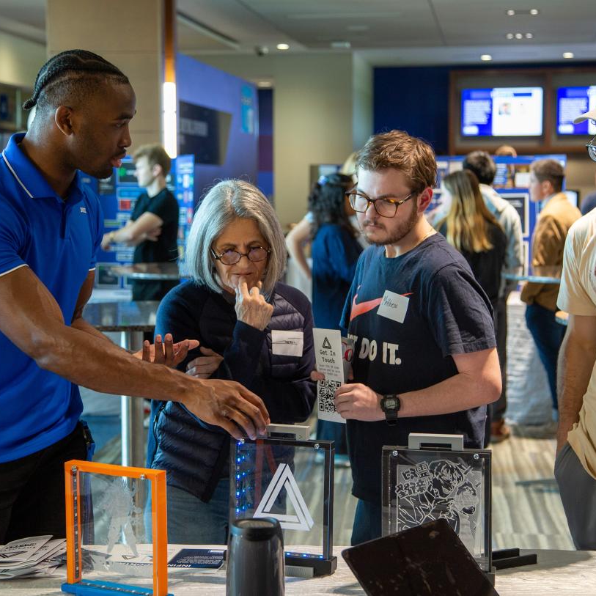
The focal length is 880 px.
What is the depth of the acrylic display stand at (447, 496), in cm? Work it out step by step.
Opposite edges: (489, 450), (489, 576)
True span ≈ 21.2 cm
Span in the image = 576 - 450 = 126 px
Distance from the camera = focal length · true span / span in the image = 880 · 21.2 / 126 = 148.1 cm
